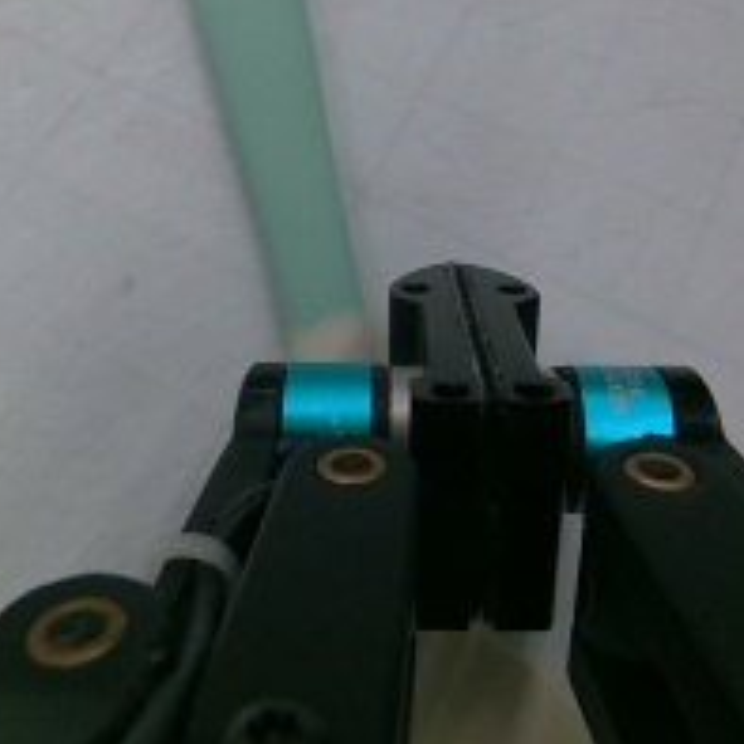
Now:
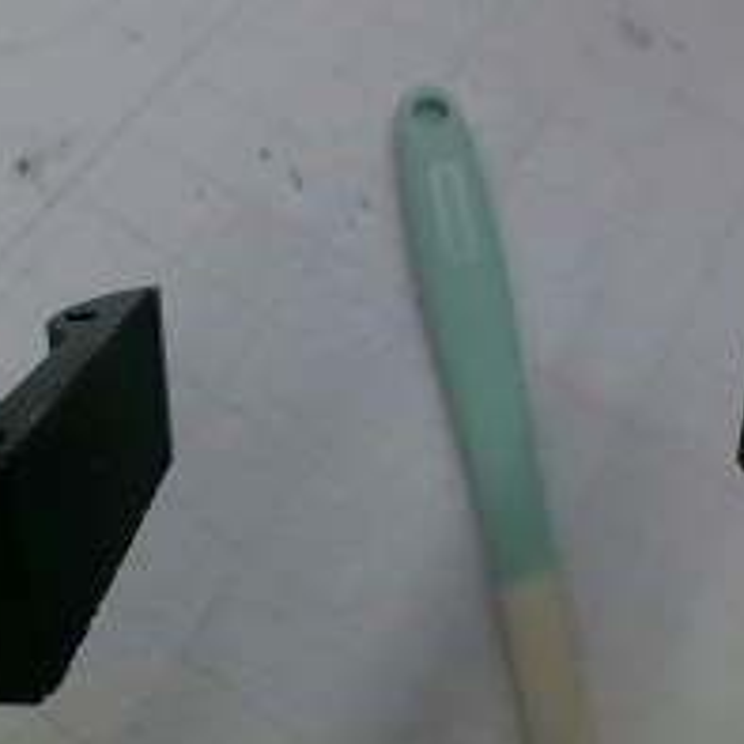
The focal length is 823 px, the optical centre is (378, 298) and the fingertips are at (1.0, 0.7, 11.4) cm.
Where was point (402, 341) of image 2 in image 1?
[74, 120]
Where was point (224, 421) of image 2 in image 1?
out of view
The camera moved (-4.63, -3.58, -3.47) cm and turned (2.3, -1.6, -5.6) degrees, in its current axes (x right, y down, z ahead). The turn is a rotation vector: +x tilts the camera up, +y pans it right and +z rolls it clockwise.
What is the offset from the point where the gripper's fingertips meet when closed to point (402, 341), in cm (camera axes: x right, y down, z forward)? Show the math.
In image 1: (74, 120)
Lens distortion: small
With the camera's turn undone = (74, 120) rotated by (-2.3, 1.6, 5.6) degrees = (119, 129)
Parallax in x = 119 - 402 = -283 px
Pixels from centre = 119 - 378 = -259 px
Depth = (focal length · move right - pixels from centre · move ahead) / parallax = (823 · (-4.63) - (-259) · (-3.47)) / (-283) = (-3810.49 - 898.73) / (-283) = -4709.22 / (-283) = 16.6 cm
Right of the camera = (x - centre x) · depth / focal length = (402 - 378) · 16.6 / 823 = 0.5 cm
Down from the camera = (y - centre y) · depth / focal length = (341 - 298) · 16.6 / 823 = 0.9 cm
Offset = (right, down, depth) - fingertips = (0.5, 0.9, 16.6) - (1.0, 0.7, 11.4) = (-0.5, 0.2, 5.2) cm
Between the fingers? no
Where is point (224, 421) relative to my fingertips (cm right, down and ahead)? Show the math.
In image 1: out of view, so can't triangulate
Depth by eye ≈ 15.8 cm
Right of the camera = (x - centre x) · depth / focal length = (224 - 378) · 15.8 / 823 = -3.0 cm
Down from the camera = (y - centre y) · depth / focal length = (421 - 298) · 15.8 / 823 = 2.4 cm
Offset = (right, down, depth) - fingertips = (-3.0, 2.4, 15.8) - (1.0, 0.7, 11.4) = (-4.0, 1.7, 4.4) cm
Between the fingers? no
